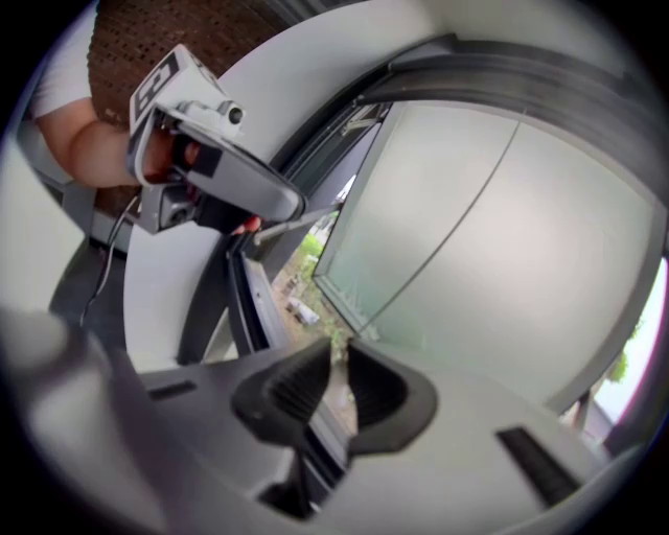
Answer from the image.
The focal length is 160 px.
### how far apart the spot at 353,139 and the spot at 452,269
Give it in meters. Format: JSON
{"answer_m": 0.463}

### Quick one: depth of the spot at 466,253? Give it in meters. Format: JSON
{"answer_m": 0.289}

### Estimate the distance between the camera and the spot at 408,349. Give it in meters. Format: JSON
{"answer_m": 0.359}

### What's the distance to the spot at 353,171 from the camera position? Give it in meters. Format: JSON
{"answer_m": 0.501}

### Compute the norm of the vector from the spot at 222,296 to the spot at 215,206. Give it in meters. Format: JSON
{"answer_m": 0.481}

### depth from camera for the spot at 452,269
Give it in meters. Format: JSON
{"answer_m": 0.311}

